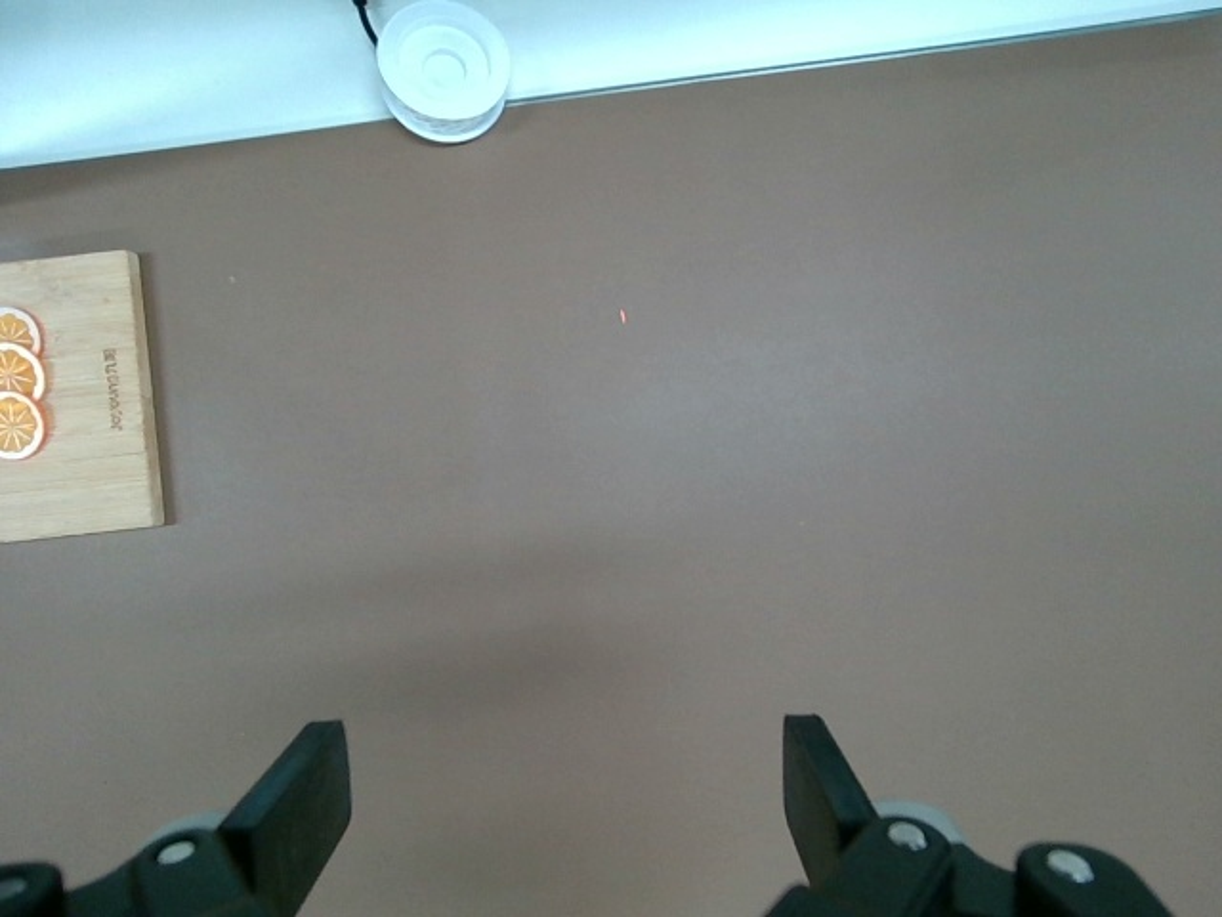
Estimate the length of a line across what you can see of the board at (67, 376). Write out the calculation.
Real span ≈ 23.7 cm
Edges: (56, 258), (83, 534)
Span in pixels = √((83 − 56)² + (534 − 258)²) = 277 px
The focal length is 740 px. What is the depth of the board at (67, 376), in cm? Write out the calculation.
Depth = focal length × real span ÷ span in pixels = 740 × 23.7 ÷ 277 = 63.3 cm
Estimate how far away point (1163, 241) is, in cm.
61.7
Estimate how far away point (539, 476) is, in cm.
63.0
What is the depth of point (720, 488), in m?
0.626
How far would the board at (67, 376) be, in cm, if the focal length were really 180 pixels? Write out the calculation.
Depth = focal length × real span ÷ span in pixels = 180 × 23.7 ÷ 277 = 15.4 cm
